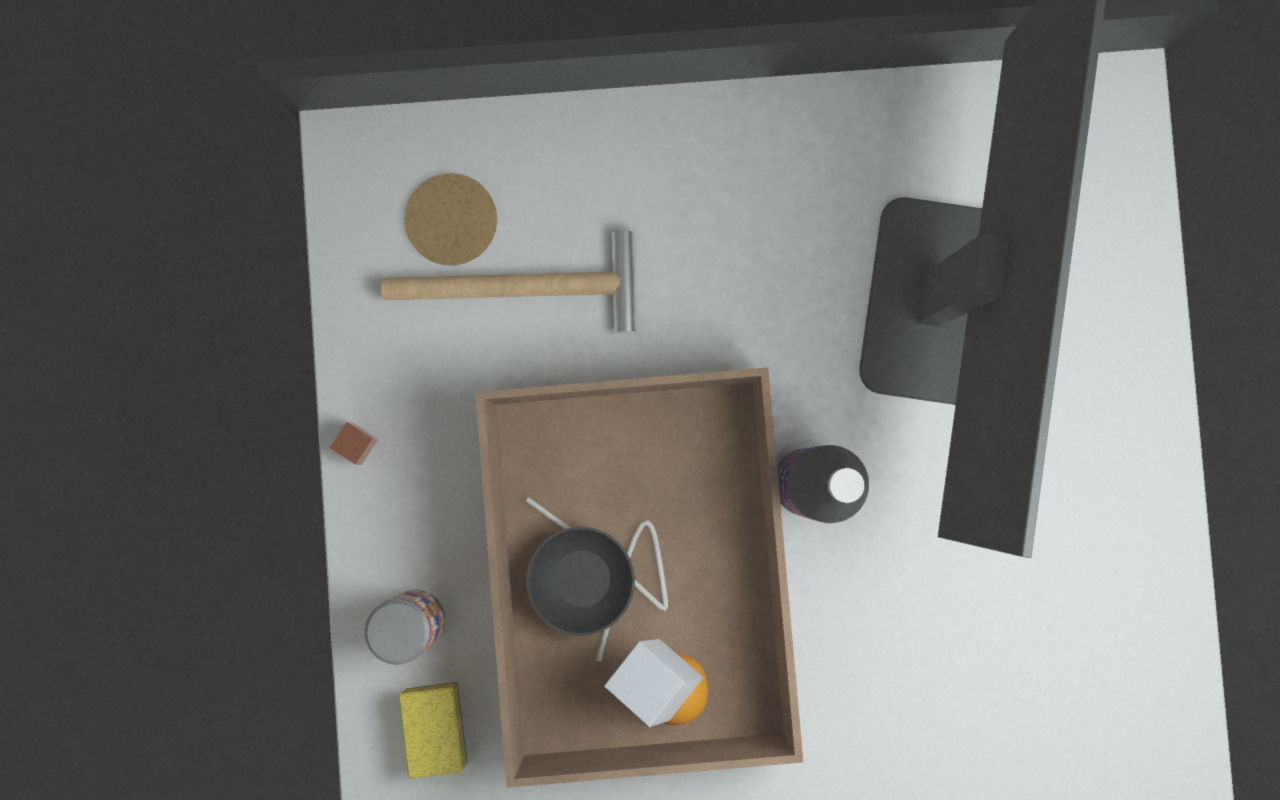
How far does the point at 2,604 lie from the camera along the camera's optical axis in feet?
7.310

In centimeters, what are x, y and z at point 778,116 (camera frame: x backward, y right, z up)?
(-156.1, 15.5, 31.6)

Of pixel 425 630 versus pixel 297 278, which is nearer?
pixel 425 630

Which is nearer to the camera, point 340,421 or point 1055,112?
point 1055,112

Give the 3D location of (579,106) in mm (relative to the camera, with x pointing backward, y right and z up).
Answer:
(-1562, -68, 328)

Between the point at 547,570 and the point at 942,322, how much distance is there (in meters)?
0.503

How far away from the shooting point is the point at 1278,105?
2.260 metres

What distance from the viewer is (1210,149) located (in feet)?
7.404

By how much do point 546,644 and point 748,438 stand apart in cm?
31.6

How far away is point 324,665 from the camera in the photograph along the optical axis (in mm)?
2221

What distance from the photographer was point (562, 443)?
60.65 inches

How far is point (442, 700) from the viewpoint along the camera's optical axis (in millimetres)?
1490

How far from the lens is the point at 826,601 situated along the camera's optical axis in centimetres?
153.4

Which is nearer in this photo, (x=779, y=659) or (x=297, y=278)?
(x=779, y=659)

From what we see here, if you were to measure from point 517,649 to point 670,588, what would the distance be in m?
0.180

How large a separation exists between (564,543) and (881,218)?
0.500 metres

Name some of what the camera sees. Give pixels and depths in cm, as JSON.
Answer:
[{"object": "bowl", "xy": [580, 581], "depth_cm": 152.7}, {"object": "hammer", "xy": [538, 284], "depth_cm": 152.7}]

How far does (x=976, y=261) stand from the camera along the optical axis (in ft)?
4.195
